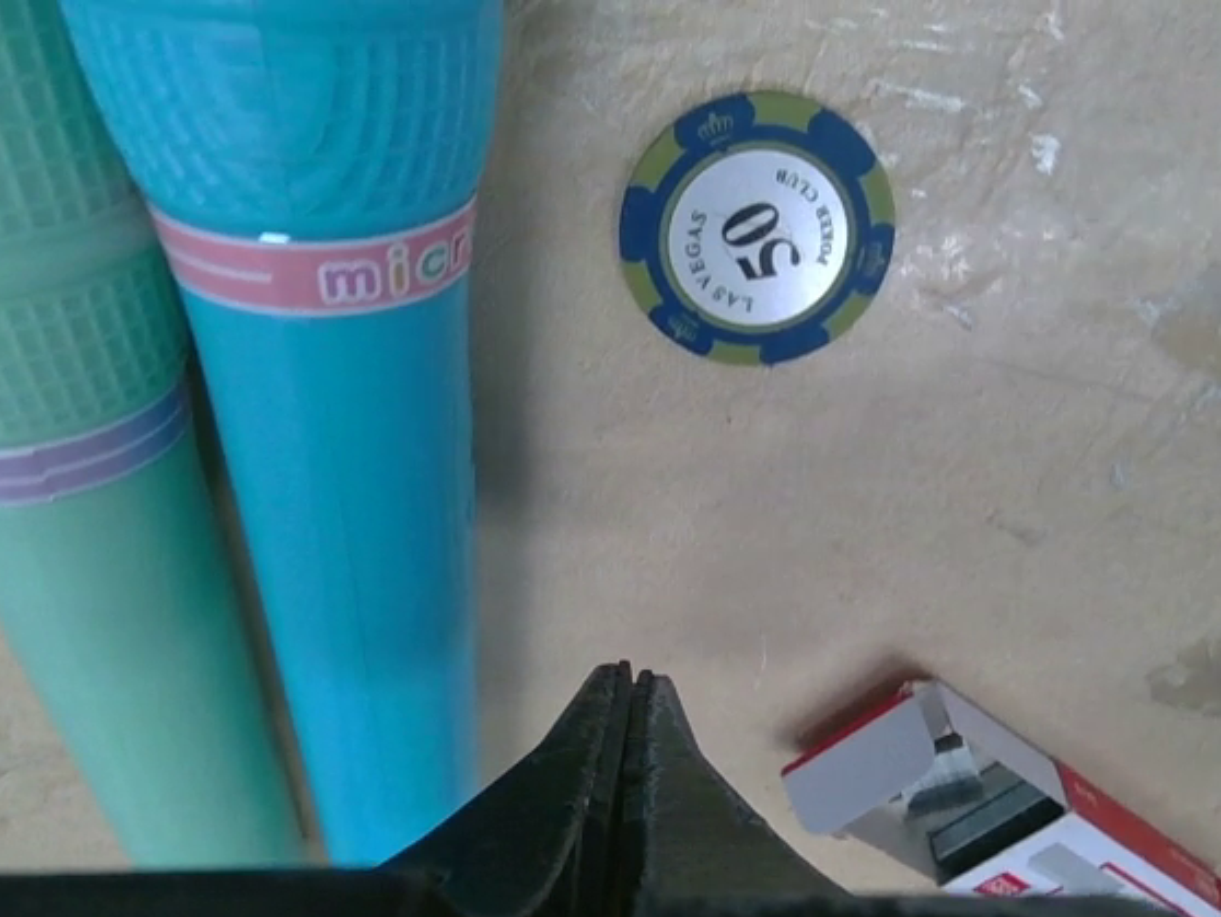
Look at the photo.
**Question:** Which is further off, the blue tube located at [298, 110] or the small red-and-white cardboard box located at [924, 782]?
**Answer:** small red-and-white cardboard box

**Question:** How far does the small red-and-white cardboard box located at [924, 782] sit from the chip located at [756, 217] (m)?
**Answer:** 0.12

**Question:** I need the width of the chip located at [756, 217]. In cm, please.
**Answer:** 4

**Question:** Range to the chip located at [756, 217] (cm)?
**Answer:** 13

